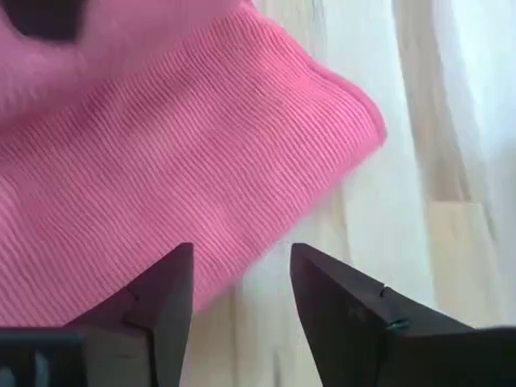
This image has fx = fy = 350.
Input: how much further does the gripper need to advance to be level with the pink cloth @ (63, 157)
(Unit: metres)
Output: 0.027
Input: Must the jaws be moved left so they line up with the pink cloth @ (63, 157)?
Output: yes
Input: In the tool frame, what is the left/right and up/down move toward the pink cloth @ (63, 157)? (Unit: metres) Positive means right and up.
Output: (-0.063, 0.024)
